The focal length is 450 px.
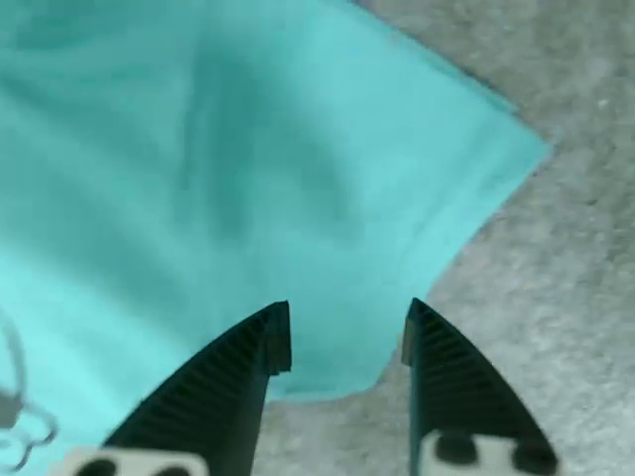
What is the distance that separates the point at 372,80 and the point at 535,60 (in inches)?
1.92

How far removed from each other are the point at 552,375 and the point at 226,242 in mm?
145

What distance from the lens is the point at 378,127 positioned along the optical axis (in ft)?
0.465

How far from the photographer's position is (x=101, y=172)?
146mm

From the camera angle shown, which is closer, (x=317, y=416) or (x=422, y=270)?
(x=422, y=270)

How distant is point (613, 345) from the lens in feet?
0.596

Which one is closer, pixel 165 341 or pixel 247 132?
pixel 247 132

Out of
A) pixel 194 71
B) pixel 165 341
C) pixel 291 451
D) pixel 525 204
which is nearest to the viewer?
pixel 194 71

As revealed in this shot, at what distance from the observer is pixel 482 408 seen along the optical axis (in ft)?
0.277

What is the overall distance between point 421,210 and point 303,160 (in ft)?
0.145

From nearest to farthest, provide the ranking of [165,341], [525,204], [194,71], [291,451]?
[194,71] → [525,204] → [165,341] → [291,451]

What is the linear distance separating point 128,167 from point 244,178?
37 millimetres

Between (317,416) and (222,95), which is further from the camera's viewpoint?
(317,416)

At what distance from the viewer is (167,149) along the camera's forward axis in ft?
0.469

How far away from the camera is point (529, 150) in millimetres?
146

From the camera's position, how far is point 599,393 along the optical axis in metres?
0.193

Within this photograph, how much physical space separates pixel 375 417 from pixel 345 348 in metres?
0.041

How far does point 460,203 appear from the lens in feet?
0.503

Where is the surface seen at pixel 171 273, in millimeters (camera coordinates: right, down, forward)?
(-52, 12, 163)

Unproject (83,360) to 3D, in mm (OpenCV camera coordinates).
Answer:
(-92, 48, 179)

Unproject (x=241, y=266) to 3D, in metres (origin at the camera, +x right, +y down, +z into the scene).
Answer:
(-0.027, 0.010, 0.162)

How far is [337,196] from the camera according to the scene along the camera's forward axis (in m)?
0.151

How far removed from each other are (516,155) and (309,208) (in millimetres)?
70
